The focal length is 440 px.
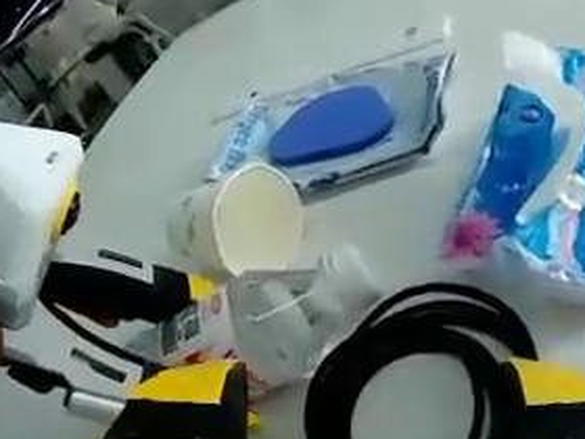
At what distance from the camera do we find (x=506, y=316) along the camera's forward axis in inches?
7.06

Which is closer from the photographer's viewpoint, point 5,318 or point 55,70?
point 5,318

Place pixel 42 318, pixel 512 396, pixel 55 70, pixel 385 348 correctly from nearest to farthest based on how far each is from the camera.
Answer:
1. pixel 512 396
2. pixel 385 348
3. pixel 42 318
4. pixel 55 70

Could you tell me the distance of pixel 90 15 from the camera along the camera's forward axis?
9.879 feet

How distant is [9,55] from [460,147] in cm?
576.1

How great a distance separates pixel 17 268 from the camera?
0.142 metres

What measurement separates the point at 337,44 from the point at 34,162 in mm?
420

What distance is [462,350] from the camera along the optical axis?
191 millimetres

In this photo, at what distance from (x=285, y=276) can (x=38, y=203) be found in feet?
0.436

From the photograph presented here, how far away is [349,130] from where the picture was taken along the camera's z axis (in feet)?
1.080

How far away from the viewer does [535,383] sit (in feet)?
0.274

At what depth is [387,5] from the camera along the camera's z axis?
503mm

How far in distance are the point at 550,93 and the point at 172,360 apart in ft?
0.769

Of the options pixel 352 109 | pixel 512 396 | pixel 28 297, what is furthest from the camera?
pixel 352 109

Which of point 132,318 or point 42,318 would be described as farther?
point 42,318

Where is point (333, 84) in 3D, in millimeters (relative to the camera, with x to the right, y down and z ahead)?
(35, -121, 387)

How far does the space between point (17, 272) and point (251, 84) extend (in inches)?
18.16

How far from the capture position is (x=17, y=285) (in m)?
0.143

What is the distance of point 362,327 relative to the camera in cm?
22.4

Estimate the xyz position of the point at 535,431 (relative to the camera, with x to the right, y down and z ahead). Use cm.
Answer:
(4.4, 4.2, 6.9)

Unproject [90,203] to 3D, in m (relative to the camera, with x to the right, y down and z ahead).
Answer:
(-0.312, -0.017, 0.634)

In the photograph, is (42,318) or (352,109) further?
(42,318)

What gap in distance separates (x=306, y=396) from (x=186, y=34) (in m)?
1.102
